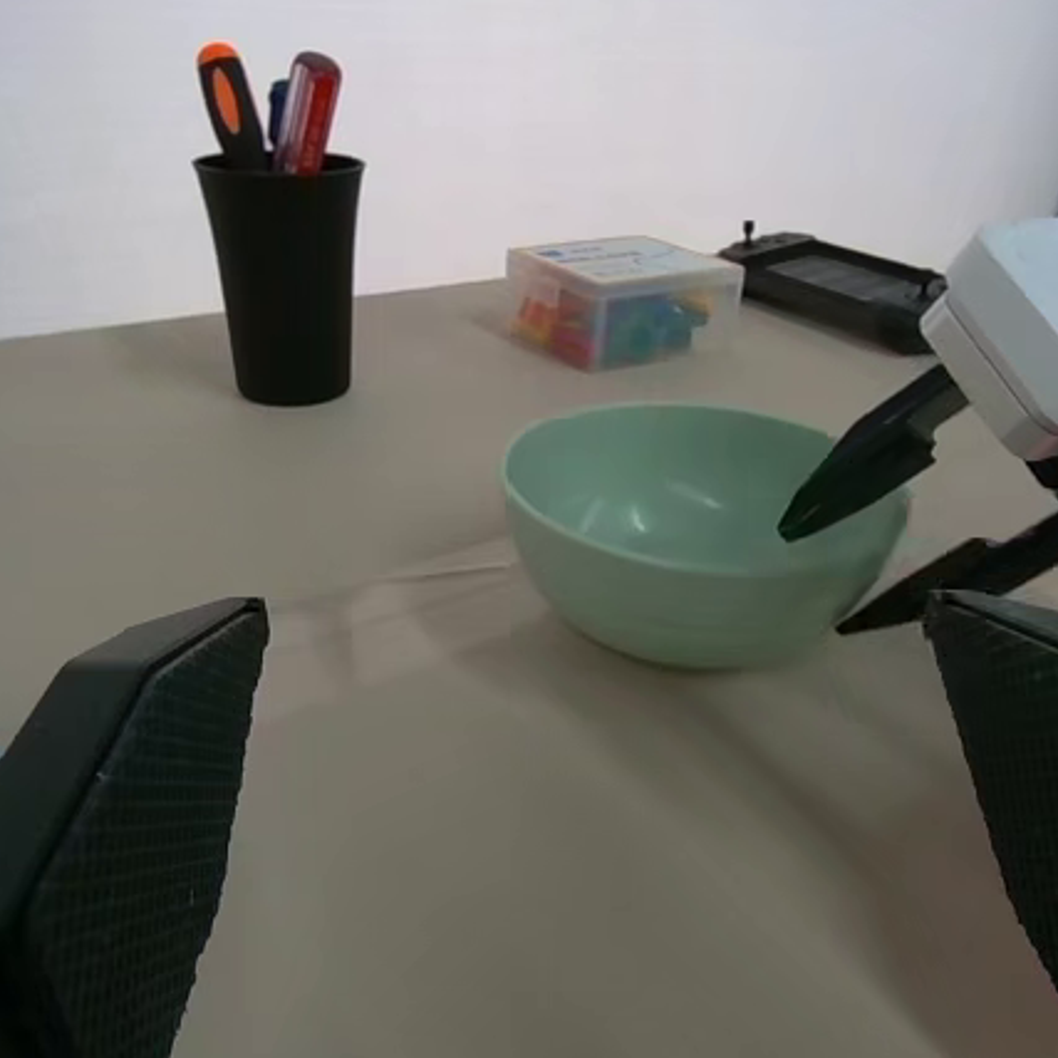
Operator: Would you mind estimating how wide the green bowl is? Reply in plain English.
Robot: I'd estimate 0.117 m.
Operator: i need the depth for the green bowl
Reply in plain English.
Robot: 0.383 m or so.
